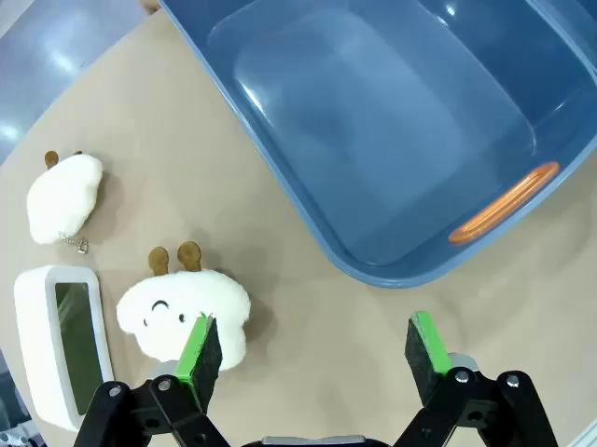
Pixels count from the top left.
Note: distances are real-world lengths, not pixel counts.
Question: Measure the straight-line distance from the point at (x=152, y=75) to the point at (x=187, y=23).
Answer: 9 centimetres

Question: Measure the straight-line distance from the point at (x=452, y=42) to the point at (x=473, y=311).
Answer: 22 centimetres

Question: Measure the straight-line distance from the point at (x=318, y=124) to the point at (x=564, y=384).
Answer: 30 centimetres

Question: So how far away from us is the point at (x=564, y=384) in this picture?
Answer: 20 centimetres

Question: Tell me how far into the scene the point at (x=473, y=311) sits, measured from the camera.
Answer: 22 centimetres

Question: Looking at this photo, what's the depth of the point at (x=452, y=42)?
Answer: 24 centimetres

